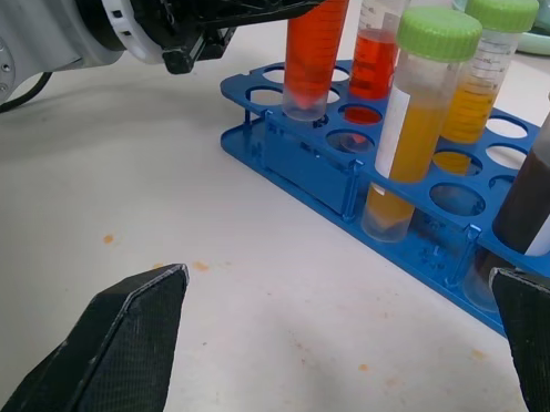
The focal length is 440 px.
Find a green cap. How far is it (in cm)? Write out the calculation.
Location: (436, 33)
Opposite edges: (400, 23), (477, 44)
Size in pixels = √((477 − 400)² + (44 − 23)²) = 80 px
Real size ≈ 3.4 cm
Distance = focal length × real size / size in pixels = 440 × 3.4 / 80 = 18.7 cm
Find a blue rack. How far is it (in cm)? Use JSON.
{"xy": [303, 157], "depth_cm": 26.4}
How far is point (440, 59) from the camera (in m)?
0.19
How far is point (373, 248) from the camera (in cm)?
25.8
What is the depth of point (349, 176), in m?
0.24
